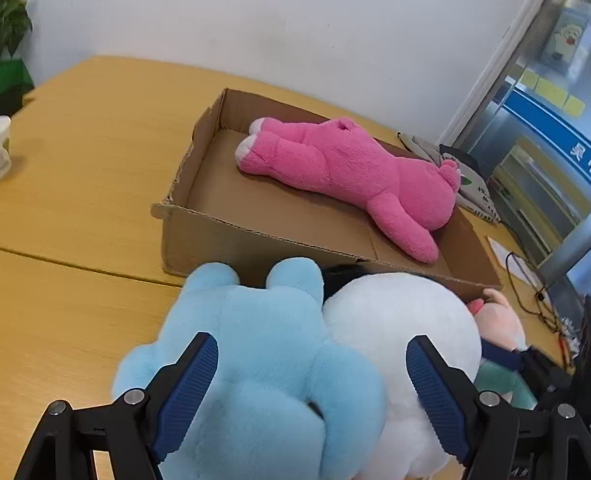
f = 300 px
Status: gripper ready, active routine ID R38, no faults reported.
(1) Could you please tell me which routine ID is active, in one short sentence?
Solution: The active routine ID is R38.
(2) Which of the cardboard box near 261,250 and the blue plush near 252,384 is the camera farther from?
Solution: The cardboard box
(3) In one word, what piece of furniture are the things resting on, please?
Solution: Table
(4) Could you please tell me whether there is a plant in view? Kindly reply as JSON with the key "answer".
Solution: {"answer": "yes"}
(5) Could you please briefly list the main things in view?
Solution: Plush toys, a cardboard box, a cup, a plant and gripper fingers
